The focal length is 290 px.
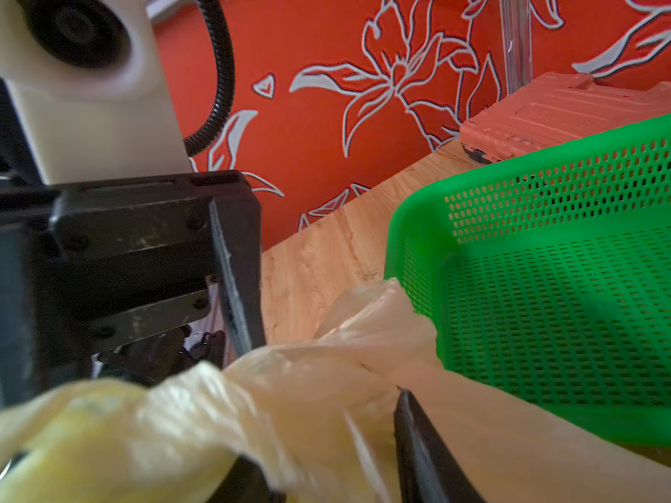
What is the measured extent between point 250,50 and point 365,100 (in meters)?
0.228

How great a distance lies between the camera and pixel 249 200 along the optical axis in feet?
0.408

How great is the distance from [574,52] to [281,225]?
0.645m

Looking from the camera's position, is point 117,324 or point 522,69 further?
point 522,69

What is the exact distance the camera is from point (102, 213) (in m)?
0.094

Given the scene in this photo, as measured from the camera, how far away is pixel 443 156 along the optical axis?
22.86 inches

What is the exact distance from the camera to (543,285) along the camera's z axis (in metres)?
0.308

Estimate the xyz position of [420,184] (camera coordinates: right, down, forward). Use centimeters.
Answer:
(16.8, -12.4, 55.4)

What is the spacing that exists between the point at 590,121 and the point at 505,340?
31.1 centimetres

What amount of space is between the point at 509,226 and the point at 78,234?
401mm

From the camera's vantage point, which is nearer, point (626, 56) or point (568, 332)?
point (568, 332)

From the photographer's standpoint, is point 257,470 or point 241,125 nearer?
point 257,470

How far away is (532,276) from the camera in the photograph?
12.56 inches

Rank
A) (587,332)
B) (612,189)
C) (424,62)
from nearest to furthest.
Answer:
(587,332)
(612,189)
(424,62)

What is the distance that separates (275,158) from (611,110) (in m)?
0.548

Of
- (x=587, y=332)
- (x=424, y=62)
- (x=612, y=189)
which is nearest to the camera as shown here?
(x=587, y=332)

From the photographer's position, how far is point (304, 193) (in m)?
0.659

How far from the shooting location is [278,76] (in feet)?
1.718

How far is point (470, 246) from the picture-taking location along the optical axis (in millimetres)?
380

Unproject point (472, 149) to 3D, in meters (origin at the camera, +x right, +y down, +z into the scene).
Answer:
(0.247, -0.171, 0.499)

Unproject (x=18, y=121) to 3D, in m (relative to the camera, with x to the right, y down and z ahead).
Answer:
(-0.104, -0.040, 0.097)

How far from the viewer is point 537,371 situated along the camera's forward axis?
0.260 meters

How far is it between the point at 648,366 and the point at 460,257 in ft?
0.646
